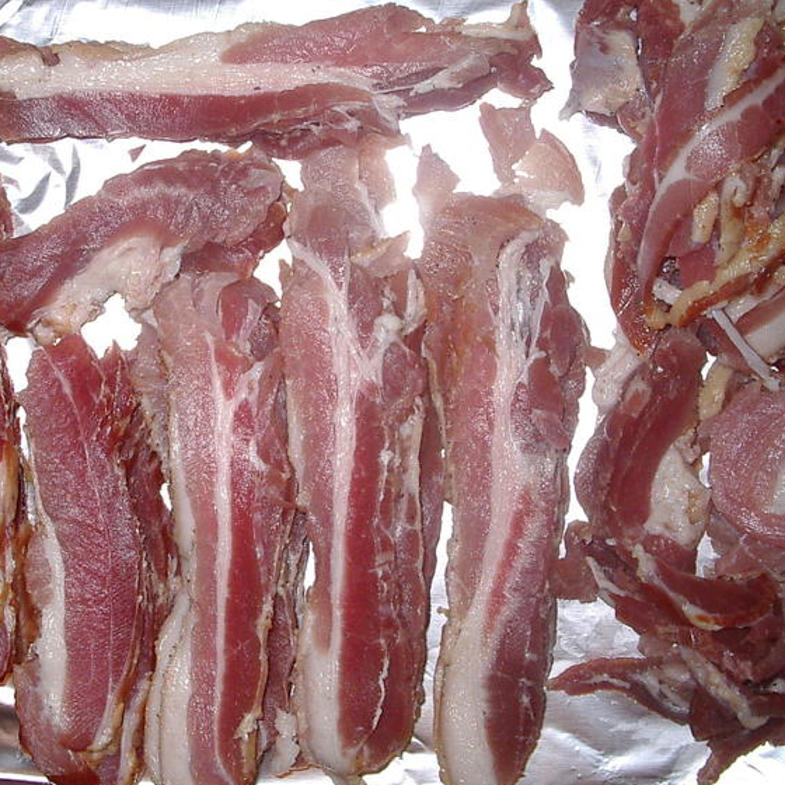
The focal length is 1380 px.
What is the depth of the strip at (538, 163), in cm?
50.2
